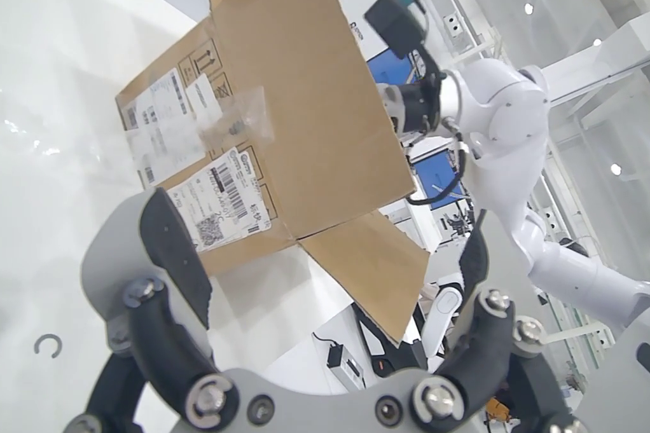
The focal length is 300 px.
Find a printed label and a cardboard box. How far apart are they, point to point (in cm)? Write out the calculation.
Printed label: pixel (219, 202), depth ~ 29.4 cm
Cardboard box: pixel (262, 125), depth ~ 26.8 cm
Offset in the image plane ~ 8.3 cm
Depth offset = 29.4 - 26.8 = 2.6 cm
Total distance = sqrt(offset in the image plane**2 + depth offset**2) = sqrt(8.3**2 + 2.6**2) = 8.7 cm
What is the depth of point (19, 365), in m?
0.196
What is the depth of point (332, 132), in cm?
24.2
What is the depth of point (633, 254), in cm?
500.4
